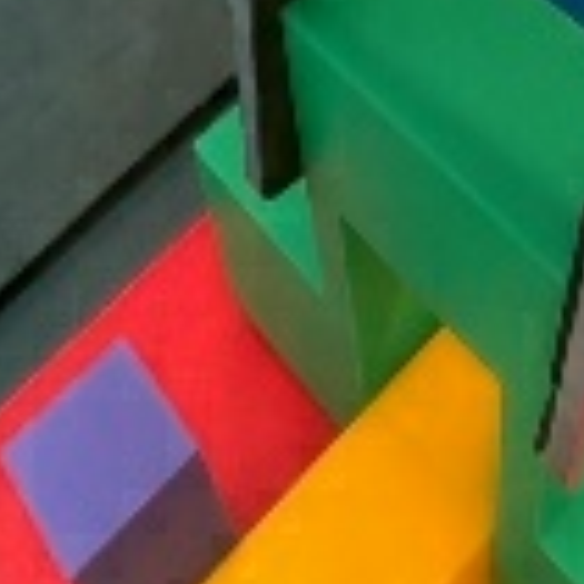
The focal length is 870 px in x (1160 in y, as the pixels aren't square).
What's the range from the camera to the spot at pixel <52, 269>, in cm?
36.0 cm.

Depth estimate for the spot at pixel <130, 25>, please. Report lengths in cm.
36.8 cm.

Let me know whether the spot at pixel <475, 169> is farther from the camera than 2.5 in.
Yes.

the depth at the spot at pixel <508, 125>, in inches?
5.3 in.

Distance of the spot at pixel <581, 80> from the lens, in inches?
5.4 in.

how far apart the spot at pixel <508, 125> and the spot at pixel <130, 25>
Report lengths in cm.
26.0 cm.

